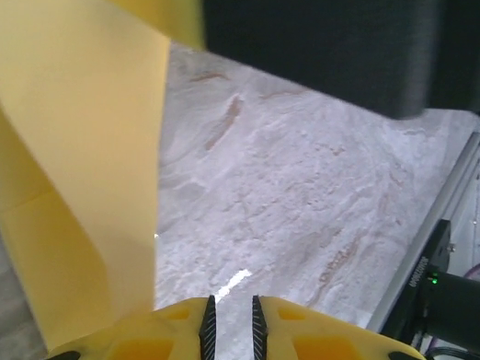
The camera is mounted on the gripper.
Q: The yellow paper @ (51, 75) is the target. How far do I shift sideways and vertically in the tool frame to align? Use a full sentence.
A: To line the gripper up with the yellow paper @ (51, 75) in its own frame, it should move 1.7 inches to the left and 2.3 inches up.
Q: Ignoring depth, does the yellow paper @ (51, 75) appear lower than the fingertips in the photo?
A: No.
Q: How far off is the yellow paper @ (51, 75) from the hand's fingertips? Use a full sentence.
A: The yellow paper @ (51, 75) is located 2.9 inches from the end effector's fingertips.
